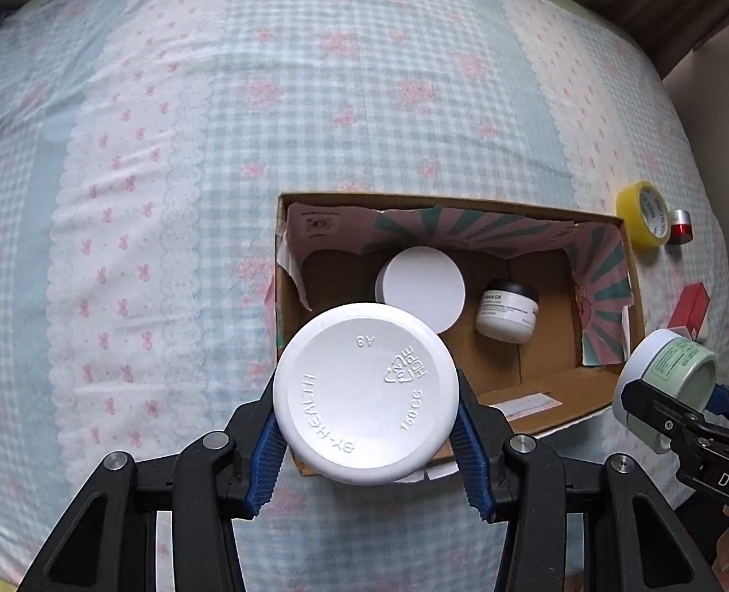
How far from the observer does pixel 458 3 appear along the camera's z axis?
39.4 centimetres

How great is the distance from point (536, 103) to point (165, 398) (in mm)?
555

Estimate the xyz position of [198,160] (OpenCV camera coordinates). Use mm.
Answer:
(-163, -131, 300)

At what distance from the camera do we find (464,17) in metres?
0.390

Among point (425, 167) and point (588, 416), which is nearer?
point (588, 416)

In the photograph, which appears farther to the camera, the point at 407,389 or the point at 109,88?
the point at 109,88

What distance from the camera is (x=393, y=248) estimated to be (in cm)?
30.9

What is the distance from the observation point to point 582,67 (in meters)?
0.428

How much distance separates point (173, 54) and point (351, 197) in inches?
12.96

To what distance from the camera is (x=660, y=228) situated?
1.257 feet

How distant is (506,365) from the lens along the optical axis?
13.06 inches

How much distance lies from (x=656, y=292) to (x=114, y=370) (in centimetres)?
68.6

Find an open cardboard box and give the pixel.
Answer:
(634, 311)

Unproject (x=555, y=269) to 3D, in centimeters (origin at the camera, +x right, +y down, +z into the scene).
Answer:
(21.5, -2.8, 35.5)

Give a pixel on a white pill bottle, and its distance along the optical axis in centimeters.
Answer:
(365,392), 9.2 centimeters

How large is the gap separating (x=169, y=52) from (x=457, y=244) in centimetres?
40.9

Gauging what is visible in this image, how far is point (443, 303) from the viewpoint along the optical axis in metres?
0.269

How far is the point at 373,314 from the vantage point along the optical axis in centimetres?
10.3

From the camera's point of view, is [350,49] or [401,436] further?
[350,49]
